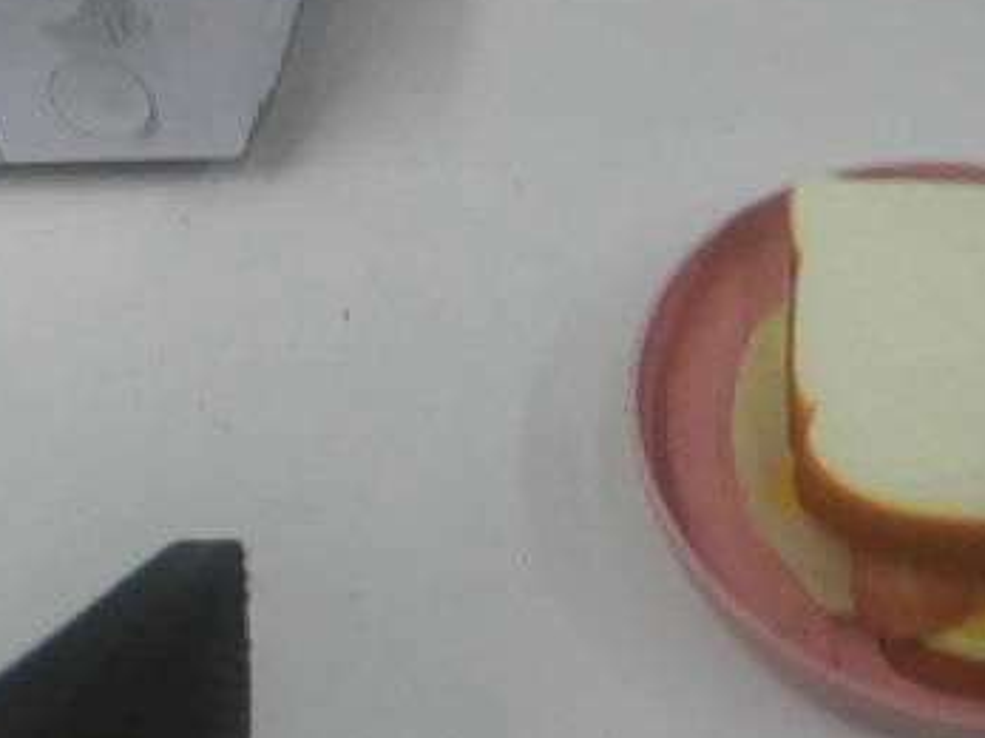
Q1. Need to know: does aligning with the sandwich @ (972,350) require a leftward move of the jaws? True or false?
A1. False.

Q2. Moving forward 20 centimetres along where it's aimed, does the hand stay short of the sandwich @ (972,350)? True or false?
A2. True.

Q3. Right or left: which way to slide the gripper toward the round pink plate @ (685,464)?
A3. Right.

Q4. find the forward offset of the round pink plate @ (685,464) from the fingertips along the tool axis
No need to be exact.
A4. Approx. 0.28 metres.

